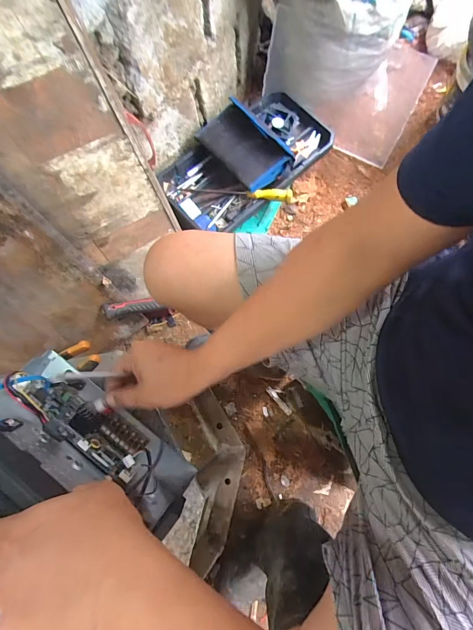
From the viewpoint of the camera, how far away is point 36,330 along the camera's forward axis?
703 mm

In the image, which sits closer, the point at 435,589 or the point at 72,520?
the point at 72,520

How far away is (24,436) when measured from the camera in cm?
34.1

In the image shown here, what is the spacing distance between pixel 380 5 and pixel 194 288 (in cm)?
90.0

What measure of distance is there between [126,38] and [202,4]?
0.217m

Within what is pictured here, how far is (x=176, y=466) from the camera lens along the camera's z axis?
1.444 feet

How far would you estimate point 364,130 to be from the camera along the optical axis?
99.8 cm

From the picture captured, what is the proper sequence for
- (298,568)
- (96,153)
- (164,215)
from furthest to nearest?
(164,215), (96,153), (298,568)

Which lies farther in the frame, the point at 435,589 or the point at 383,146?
the point at 383,146

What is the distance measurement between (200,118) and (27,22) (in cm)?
52.6

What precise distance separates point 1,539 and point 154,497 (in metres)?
0.214

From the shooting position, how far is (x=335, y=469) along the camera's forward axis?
0.770m

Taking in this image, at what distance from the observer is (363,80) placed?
0.998 meters

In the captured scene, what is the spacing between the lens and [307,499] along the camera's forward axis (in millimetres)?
755

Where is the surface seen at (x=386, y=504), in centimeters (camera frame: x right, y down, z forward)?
(16.3, 20.7, 36.9)

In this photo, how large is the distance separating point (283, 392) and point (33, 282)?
1.931 ft

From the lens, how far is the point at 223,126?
0.841 m

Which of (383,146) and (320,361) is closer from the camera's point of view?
(320,361)

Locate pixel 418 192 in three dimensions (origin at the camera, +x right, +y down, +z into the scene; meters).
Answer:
(0.127, -0.086, 0.237)

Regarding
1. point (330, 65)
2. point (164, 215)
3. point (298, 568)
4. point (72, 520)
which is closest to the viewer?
point (72, 520)

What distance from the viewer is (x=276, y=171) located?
2.692ft

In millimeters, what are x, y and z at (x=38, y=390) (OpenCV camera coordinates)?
(-230, 88, 394)

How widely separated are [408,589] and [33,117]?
73.5cm
